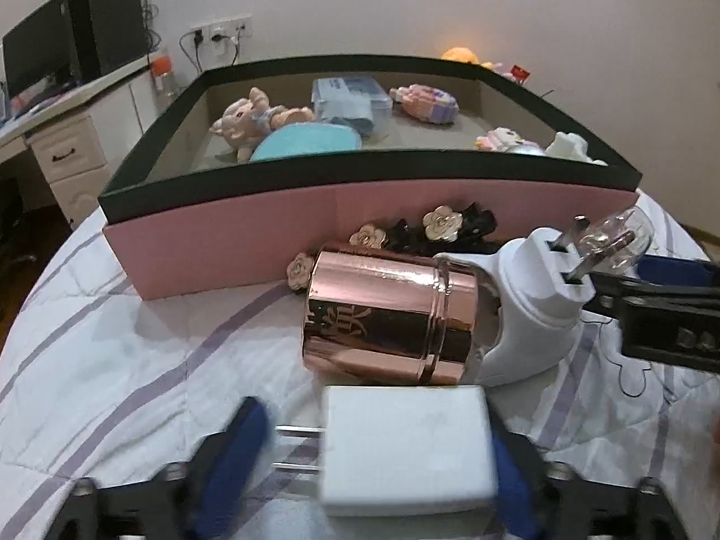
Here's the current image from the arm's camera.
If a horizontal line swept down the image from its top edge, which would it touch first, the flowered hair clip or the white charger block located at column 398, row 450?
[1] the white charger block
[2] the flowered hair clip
[2]
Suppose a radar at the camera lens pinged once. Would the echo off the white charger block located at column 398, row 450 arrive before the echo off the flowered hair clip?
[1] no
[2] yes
[2]
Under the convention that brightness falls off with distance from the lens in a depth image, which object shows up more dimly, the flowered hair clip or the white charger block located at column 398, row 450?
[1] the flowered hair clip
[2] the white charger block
[1]
